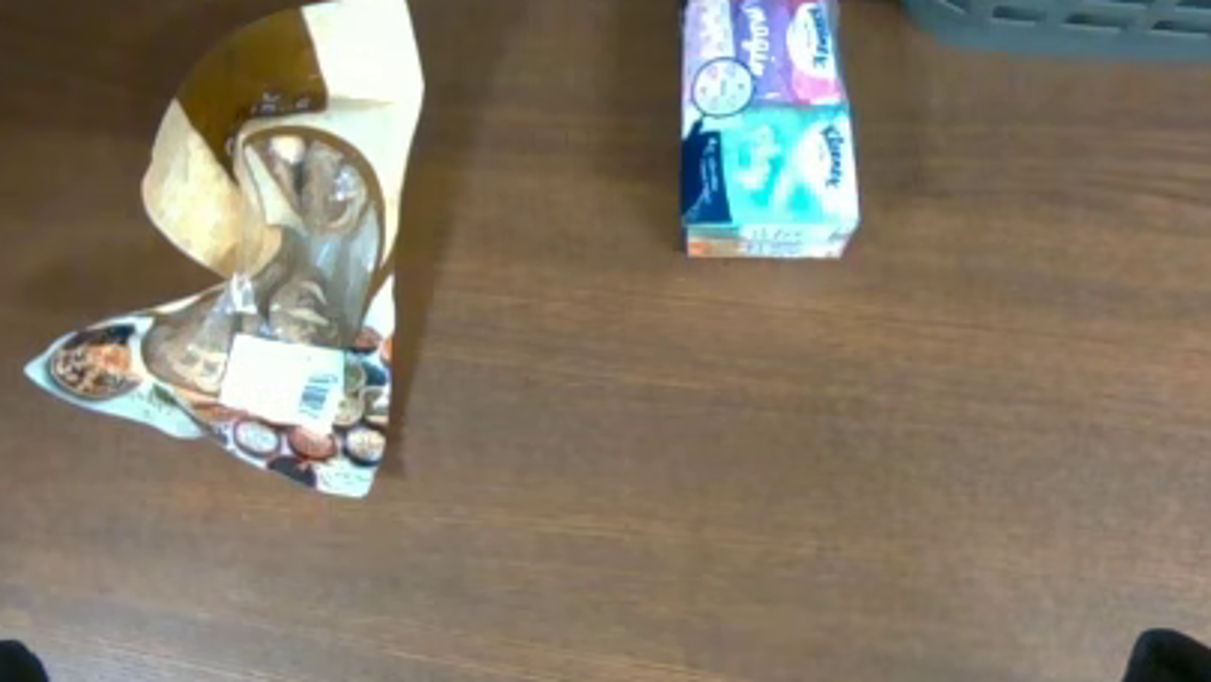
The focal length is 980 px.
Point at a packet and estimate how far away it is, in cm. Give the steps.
Pixel: (249, 366)
Opposite edges: (196, 437), (350, 0)
Span in pixels = √((350 − 196)² + (437 − 0)²) = 463 px
Physical span ≈ 19.8 cm
Distance from the camera = focal length × physical span / span in pixels = 980 × 19.8 / 463 = 41.9 cm
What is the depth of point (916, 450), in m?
0.428
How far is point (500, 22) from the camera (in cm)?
48.7
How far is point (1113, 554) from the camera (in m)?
0.413
